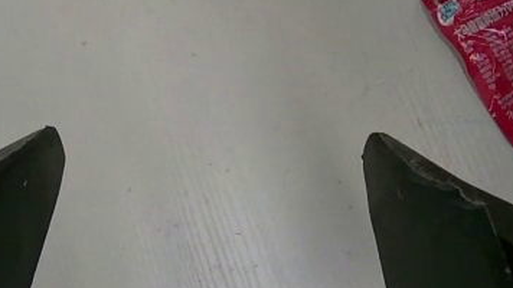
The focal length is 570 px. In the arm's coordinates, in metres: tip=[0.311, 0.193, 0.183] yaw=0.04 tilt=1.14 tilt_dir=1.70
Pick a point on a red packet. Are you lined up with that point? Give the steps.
Red packet: at (512, 18)
Spot straight below the gripper: (280, 187)
Error right in the image ≈ 0.121 m
Error up in the image ≈ 0.083 m
Image right, in the arm's axes = (cos(yaw), sin(yaw)) = (cos(0.04), sin(0.04)) = (0.999, 0.040)
Image up, in the arm's axes = (-sin(yaw), cos(yaw)) = (-0.040, 0.999)
Move = error right * image right + error up * image up = 0.121 * (0.999, 0.040) + 0.083 * (-0.040, 0.999) = (0.118, 0.088) m
Goal = tip + move = (0.311, 0.193) + (0.118, 0.088) = (0.429, 0.281) m
Distance to move = sqrt(0.118^2 + 0.088^2) = 0.147 m
Lined up (within 0.02 m)? 0.147 >= 0.02, so no
